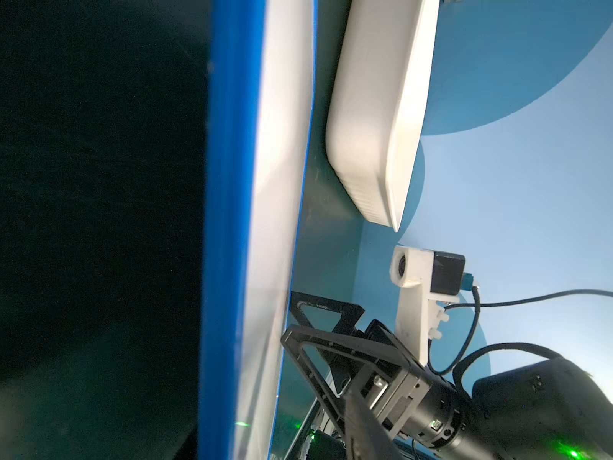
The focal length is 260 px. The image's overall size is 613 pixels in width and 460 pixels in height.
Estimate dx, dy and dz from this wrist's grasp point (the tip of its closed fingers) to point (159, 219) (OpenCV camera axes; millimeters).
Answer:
(-59, -60, 18)

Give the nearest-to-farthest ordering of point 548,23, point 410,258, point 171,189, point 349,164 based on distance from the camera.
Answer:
1. point 171,189
2. point 410,258
3. point 349,164
4. point 548,23

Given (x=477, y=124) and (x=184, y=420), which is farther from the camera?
(x=477, y=124)

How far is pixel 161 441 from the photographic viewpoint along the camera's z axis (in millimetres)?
131

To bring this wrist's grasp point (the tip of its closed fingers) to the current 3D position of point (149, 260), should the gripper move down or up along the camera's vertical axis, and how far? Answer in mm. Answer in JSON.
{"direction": "up", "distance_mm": 43}

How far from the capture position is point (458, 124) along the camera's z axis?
1.702 feet

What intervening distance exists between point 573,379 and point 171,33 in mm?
306

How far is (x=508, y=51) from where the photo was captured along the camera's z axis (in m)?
0.480

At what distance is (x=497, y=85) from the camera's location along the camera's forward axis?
1.613 ft

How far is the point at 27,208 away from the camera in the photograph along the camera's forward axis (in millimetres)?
70

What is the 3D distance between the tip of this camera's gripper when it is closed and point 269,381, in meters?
0.075

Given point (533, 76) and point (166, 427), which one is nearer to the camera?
point (166, 427)

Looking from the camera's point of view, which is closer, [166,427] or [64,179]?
[64,179]

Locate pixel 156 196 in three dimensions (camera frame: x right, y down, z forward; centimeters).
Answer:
(-6.4, -1.3, 10.7)

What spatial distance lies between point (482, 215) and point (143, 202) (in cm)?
58.6

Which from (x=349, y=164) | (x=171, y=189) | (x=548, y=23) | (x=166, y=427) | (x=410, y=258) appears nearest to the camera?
(x=171, y=189)

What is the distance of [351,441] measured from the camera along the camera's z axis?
0.079 m

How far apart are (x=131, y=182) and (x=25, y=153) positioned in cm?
3.0

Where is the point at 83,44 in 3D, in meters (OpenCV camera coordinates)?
(-0.068, -0.053, 0.077)

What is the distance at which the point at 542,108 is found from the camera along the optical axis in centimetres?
47.4

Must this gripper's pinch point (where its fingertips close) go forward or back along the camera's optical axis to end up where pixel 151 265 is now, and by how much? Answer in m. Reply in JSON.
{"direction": "forward", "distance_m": 0.018}

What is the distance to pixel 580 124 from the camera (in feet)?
1.509

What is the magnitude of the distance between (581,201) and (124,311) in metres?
0.660

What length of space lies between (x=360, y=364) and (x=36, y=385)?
18.1 cm

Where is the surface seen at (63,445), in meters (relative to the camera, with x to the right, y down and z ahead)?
(-0.092, 0.076, 0.086)

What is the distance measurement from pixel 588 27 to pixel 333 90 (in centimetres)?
47.5

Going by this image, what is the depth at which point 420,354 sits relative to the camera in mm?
205
